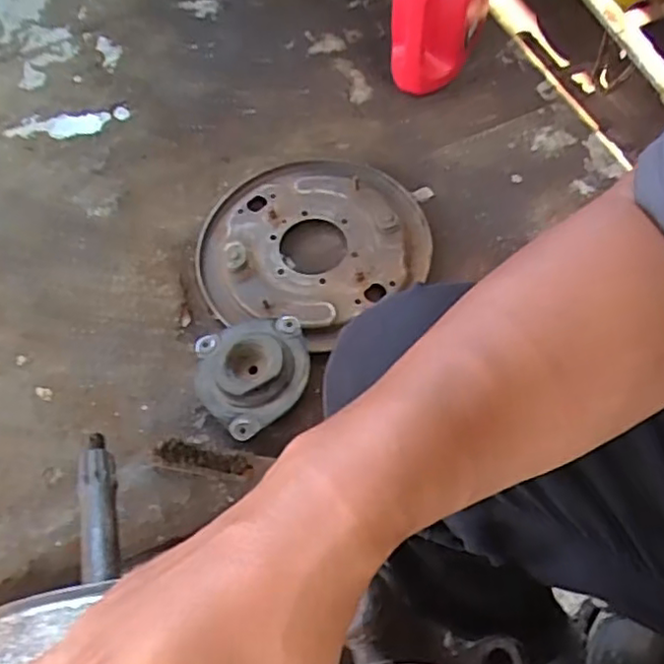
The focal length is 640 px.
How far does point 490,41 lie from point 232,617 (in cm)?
107.9

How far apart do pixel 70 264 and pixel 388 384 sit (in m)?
0.730

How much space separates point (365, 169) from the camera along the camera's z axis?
2.934 feet

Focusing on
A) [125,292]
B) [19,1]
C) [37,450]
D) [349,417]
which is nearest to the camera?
[349,417]

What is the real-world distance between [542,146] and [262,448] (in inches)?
23.28

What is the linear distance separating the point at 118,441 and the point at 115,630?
1.938 feet

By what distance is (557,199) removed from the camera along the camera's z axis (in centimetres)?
88.3

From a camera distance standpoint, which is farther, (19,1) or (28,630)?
(19,1)

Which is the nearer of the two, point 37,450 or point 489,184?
point 37,450

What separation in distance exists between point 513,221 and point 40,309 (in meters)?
0.636

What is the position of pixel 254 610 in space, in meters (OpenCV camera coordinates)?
(-0.022, 0.080, 0.183)

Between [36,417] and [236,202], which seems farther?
[236,202]

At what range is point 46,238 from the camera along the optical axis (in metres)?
0.884

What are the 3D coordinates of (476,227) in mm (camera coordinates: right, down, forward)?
(196, -143, 871)

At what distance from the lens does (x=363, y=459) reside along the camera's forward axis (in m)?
0.210

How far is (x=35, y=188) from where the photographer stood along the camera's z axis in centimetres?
90.6

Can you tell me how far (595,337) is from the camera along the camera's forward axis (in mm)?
249

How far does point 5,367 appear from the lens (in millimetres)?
794

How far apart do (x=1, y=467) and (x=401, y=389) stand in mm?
663

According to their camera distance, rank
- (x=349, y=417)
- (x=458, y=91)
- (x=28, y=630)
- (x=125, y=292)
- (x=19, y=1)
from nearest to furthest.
(x=349, y=417), (x=28, y=630), (x=125, y=292), (x=458, y=91), (x=19, y=1)

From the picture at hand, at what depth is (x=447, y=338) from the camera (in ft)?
0.824

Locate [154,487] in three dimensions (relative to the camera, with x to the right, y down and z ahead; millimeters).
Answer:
(-196, 171, 707)

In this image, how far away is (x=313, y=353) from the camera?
777 mm
